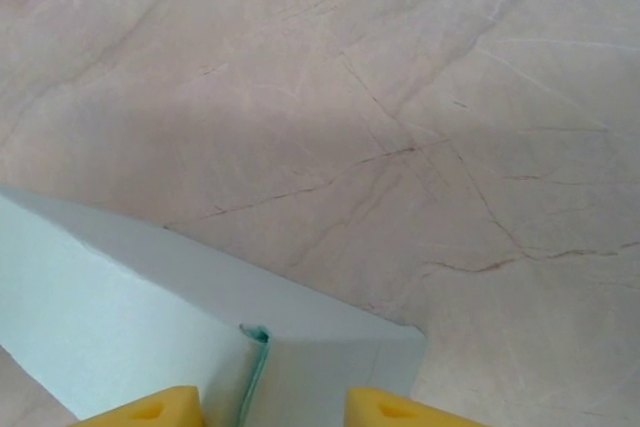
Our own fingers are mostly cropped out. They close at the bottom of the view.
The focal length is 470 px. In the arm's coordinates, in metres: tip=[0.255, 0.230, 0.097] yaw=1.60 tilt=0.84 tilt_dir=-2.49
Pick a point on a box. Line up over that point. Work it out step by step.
Box: at (126, 293)
Going straight down, the gripper lands at: (274, 411)
Error right in the picture ≈ -0.040 m
Error up in the picture ≈ 0.024 m
Picture right, in the arm's axes = (cos(yaw), sin(yaw)) = (cos(1.60), sin(1.60)) = (-0.029, 1.000)
Picture up, in the arm's axes = (-sin(yaw), cos(yaw)) = (-1.000, -0.029)
Move = error right × picture right + error up × picture up = -0.040 × (-0.029, 1.000) + 0.024 × (-1.000, -0.029) = (-0.023, -0.041) m
Goal = tip + move = (0.255, 0.230) + (-0.023, -0.041) = (0.232, 0.189) m
Distance to move = √((-0.023)² + (-0.041)²) = 0.047 m
Already lined up (within 0.02 m)? 0.047 ≥ 0.02, so no
